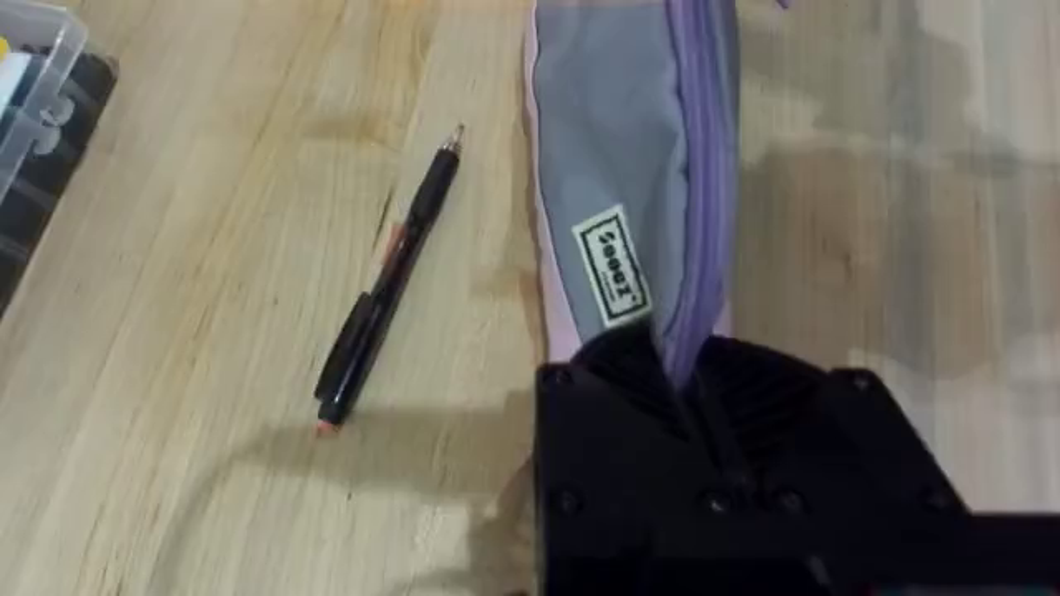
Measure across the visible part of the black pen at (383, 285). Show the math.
Physical size ≈ 14.5 cm
Endpoints: (318, 432), (452, 133)
Size in pixels = √((452 − 318)² + (432 − 133)²) = 328 px
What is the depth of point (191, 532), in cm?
22.3
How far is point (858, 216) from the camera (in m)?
0.283
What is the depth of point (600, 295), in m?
0.217
